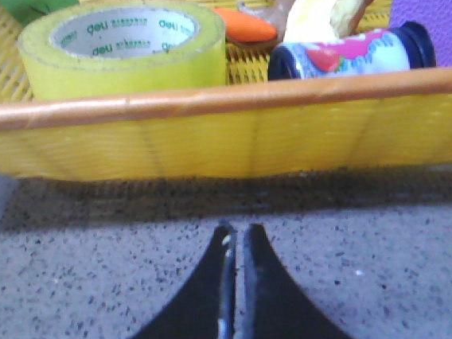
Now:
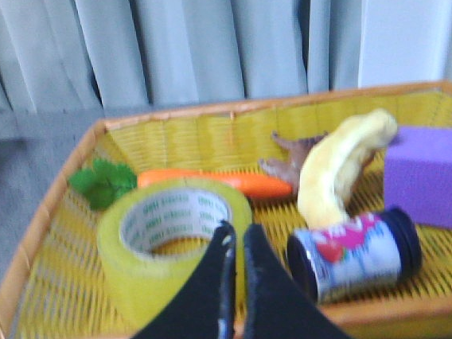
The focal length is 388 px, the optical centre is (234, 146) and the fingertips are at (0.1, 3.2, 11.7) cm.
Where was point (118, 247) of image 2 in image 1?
[46, 46]
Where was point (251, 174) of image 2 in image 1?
[229, 11]
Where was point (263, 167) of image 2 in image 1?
[243, 9]
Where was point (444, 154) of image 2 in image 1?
out of view
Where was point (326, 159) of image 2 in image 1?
out of view
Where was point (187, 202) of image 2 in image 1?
[145, 28]
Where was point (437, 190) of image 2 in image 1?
out of view
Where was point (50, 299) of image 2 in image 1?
out of view
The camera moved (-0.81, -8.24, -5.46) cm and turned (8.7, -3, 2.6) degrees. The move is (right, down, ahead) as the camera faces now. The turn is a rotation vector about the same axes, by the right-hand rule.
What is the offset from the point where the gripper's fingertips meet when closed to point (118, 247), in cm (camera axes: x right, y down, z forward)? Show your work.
Same point in image 1: (46, 46)
Lens distortion: small
With the camera's turn undone = (46, 46) rotated by (-8.7, 3, -2.6) degrees = (72, 116)
Parallax in y = 116 - 247 = -131 px
Pixels from centre = 116 - 146 = -30 px
Depth = (focal length × move down - pixels from centre × move ahead) / parallax = (388 × (-8.24) - (-30) × (-5.46)) / (-131) = (-3197.12 - 163.8) / (-131) = -3360.92 / (-131) = 25.7 cm
Right of the camera = (x - centre x) × depth / focal length = (118 - 234) × 25.7 / 388 = -7.7 cm
Down from the camera = (y - centre y) × depth / focal length = (247 - 146) × 25.7 / 388 = 6.7 cm
From the fingertips = (right, down, depth) - fingertips = (-7.7, 6.7, 25.7) - (0.1, 3.2, 11.7) = (-7.8, 3.5, 14.0) cm
If I closed now, would that point be between the fingertips? no
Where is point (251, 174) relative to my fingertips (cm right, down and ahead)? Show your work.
Same point in image 1: (229, 11)
Lens distortion: small
With the camera's turn undone = (229, 11) rotated by (-8.7, 3, -2.6) degrees = (245, 74)
Parallax in y = 74 - 174 = -100 px
Pixels from centre = 74 - 146 = -72 px
Depth = (focal length × move down - pixels from centre × move ahead) / parallax = (388 × (-8.24) - (-72) × (-5.46)) / (-100) = (-3197.12 - 393.12) / (-100) = -3590.24 / (-100) = 35.9 cm
Right of the camera = (x - centre x) × depth / focal length = (251 - 234) × 35.9 / 388 = 1.6 cm
Down from the camera = (y - centre y) × depth / focal length = (174 - 146) × 35.9 / 388 = 2.6 cm
From the fingertips = (right, down, depth) - fingertips = (1.6, 2.6, 35.9) - (0.1, 3.2, 11.7) = (1.5, -0.6, 24.2) cm
If I closed now, would that point be between the fingertips? no
